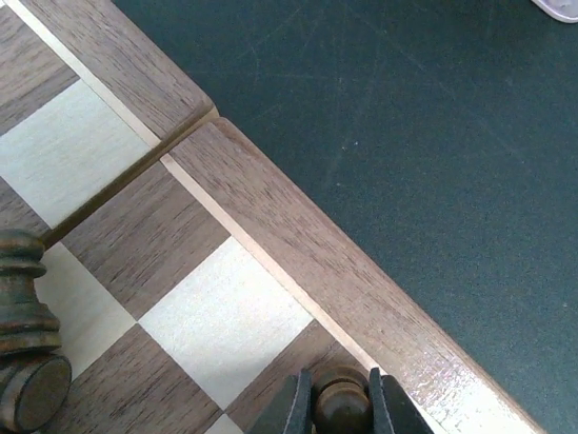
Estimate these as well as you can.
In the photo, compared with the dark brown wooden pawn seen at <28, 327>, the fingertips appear lower.
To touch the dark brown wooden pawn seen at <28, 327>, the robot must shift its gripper 6cm to the left, 2cm up and 0cm back.
